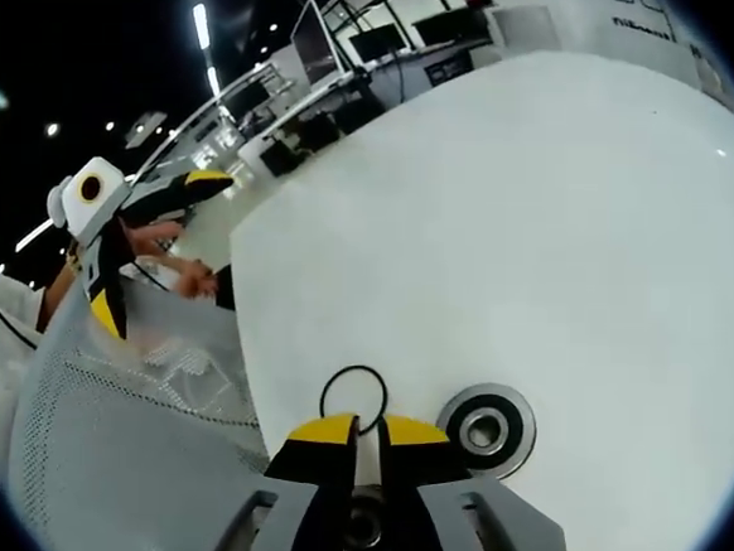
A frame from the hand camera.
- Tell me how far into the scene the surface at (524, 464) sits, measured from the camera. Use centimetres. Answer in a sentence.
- Along the camera's viewing axis, the surface at (524, 464) is 7.7 centimetres out.
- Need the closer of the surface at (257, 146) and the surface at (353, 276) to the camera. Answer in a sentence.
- In the depth comparison of the surface at (257, 146) and the surface at (353, 276), the closer one is the surface at (353, 276).
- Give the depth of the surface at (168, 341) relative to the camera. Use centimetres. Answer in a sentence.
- The scene depth at the surface at (168, 341) is 20.5 centimetres.
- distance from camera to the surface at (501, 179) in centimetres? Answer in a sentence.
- Looking through the camera, the surface at (501, 179) is about 19.7 centimetres away.
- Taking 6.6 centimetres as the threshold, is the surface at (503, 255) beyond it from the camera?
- Yes.
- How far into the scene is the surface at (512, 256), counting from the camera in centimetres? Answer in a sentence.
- The range from the camera to the surface at (512, 256) is 14.8 centimetres.
